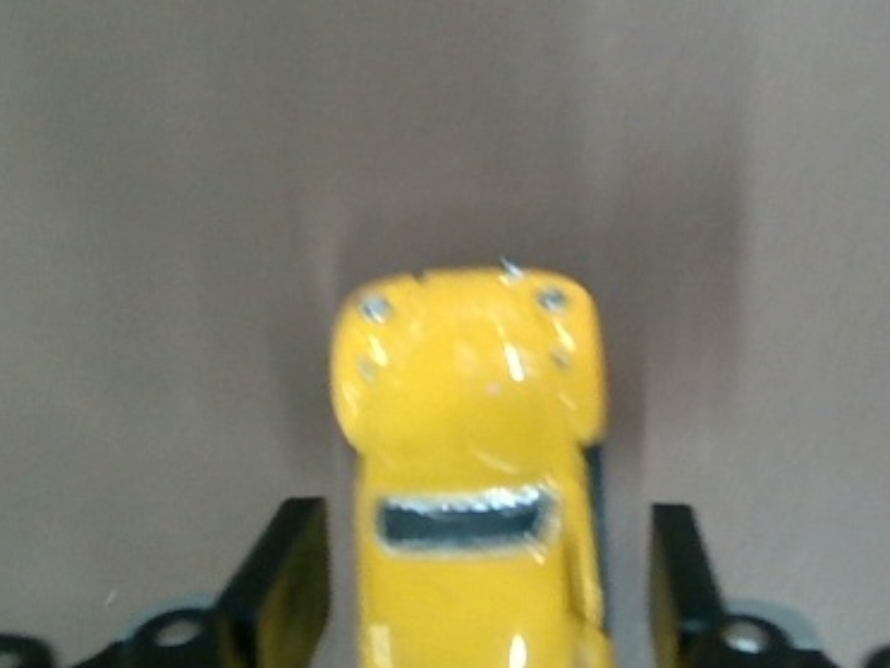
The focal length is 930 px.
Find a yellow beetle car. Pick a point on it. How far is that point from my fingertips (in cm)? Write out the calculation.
Where the fingertips would meet: at (493, 549), depth ≈ 16.4 cm
Yellow beetle car: at (465, 369), depth ≈ 14.2 cm
Ahead = object depth − fingertip depth = 14.2 − 16.4 = -2.2 cm
Right of the fingertips ≈ -0.3 cm
Down from the fingertips ≈ -3.6 cm
Distance = √(ahead² + right² + down²) = √((-2.2)² + (-0.3)² + (-3.6)²) = 4.2 cm
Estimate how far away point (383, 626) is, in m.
0.138
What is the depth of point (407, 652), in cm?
13.7
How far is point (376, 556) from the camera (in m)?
0.138
